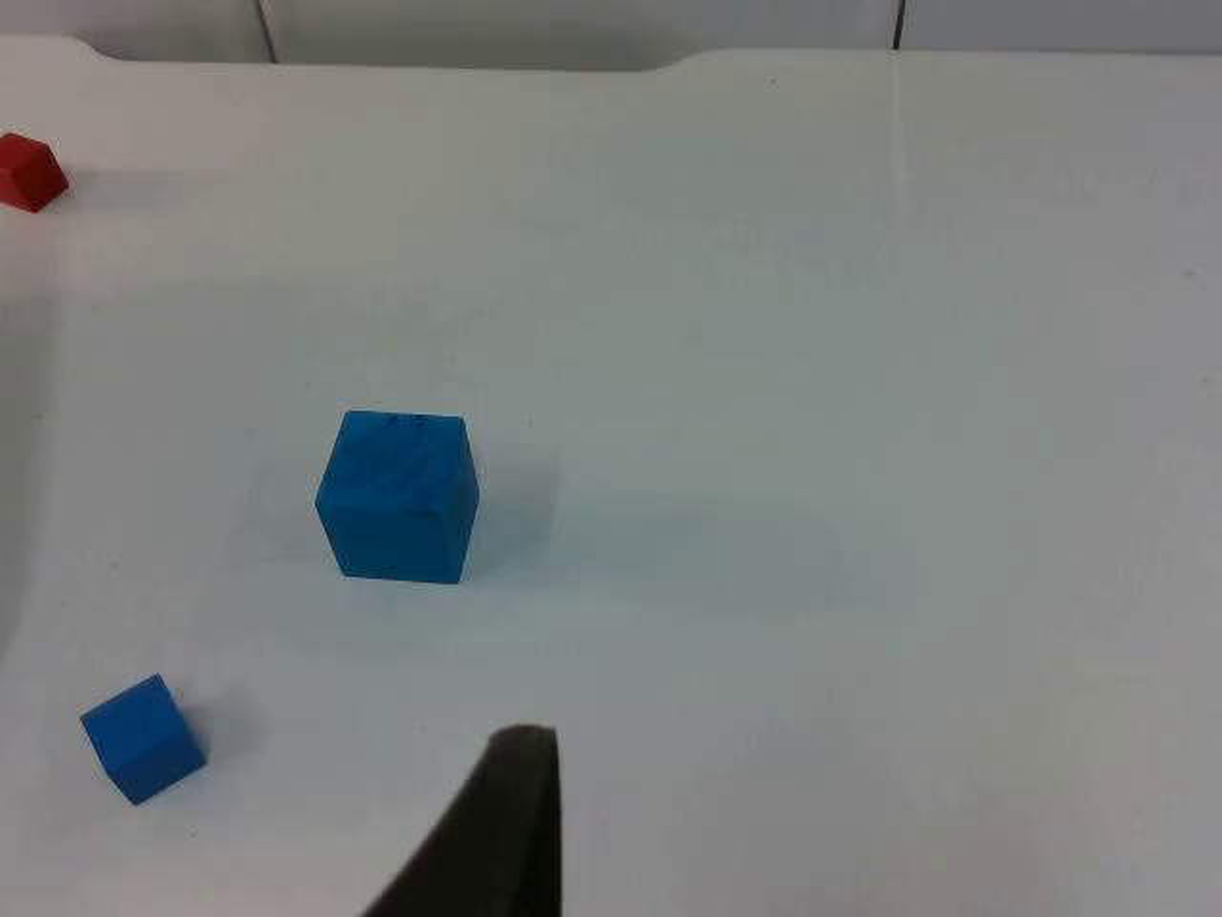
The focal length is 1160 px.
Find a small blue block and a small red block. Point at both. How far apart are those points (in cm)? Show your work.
Small blue block: at (396, 501), depth ~ 43.7 cm
Small red block: at (31, 176), depth ~ 63.6 cm
Difference in the image plane ~ 29.1 cm
Depth difference = 63.6 - 43.7 = 19.9 cm
Total distance = sqrt(difference in the image plane**2 + depth difference**2) = sqrt(29.1**2 + 19.9**2) = 35.3 cm
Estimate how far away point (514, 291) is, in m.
0.587
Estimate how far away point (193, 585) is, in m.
0.477
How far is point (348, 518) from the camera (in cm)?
44.3
